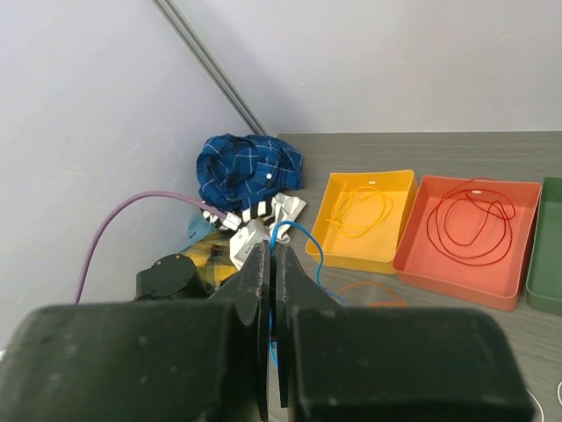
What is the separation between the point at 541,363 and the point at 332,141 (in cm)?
64.8

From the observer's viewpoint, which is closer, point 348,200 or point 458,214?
point 458,214

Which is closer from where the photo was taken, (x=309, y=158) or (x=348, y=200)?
(x=348, y=200)

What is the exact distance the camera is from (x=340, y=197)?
31.04 inches

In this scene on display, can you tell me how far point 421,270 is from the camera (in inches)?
24.05

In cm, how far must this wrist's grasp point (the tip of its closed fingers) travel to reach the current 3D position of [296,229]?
66.6

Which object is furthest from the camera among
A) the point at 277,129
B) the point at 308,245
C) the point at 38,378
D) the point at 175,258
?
the point at 277,129

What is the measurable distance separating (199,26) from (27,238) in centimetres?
61.2

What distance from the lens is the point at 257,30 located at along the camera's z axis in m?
0.764

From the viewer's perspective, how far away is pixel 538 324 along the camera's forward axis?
1.588 ft

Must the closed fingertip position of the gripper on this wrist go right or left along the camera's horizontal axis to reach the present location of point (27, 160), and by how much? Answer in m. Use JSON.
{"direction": "left", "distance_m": 0.491}

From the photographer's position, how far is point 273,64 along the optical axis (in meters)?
0.832

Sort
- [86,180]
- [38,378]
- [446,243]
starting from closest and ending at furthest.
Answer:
[38,378] < [446,243] < [86,180]

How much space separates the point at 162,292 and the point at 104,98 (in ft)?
1.894

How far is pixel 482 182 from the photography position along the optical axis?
58.3cm

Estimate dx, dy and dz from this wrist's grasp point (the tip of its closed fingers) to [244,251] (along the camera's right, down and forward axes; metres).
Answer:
(-0.040, 0.029, 0.242)

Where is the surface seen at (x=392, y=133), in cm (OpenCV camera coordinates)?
(26.8, -18.9, 83.9)

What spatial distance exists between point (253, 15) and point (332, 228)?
1.606 ft

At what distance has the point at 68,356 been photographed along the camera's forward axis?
0.102 feet

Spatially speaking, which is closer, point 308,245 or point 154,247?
point 308,245

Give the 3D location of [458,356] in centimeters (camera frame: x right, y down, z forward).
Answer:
(1.6, 1.3, 3.1)

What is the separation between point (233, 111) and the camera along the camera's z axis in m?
1.019

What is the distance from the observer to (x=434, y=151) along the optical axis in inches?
29.37

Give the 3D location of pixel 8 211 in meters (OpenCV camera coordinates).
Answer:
(-0.523, 0.002, 0.649)

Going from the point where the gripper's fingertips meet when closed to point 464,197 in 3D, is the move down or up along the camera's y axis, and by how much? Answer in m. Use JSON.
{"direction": "up", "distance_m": 0.042}

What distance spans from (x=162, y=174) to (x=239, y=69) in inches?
13.43

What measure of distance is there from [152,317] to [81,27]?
0.860 m
